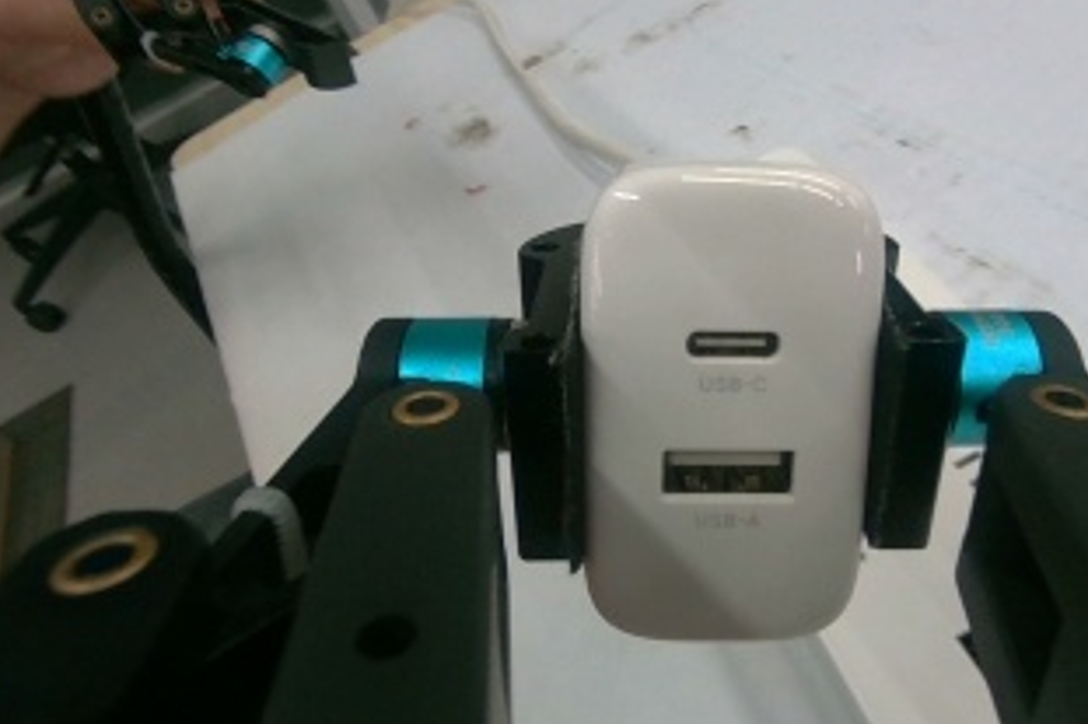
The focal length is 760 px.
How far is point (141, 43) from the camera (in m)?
0.239
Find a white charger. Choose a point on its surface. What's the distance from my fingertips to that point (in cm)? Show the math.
Where the fingertips would meet: at (699, 368), depth ≈ 11.2 cm
White charger: at (729, 274), depth ≈ 8.9 cm
Ahead = object depth - fingertip depth = 8.9 - 11.2 = -2.3 cm
Right of the fingertips ≈ 0.2 cm
Down from the fingertips ≈ -1.2 cm
Total distance = √(ahead² + right² + down²) = √((-2.3)² + 0.2² + (-1.2)²) = 2.6 cm
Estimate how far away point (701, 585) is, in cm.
9.6
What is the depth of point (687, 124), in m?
0.374
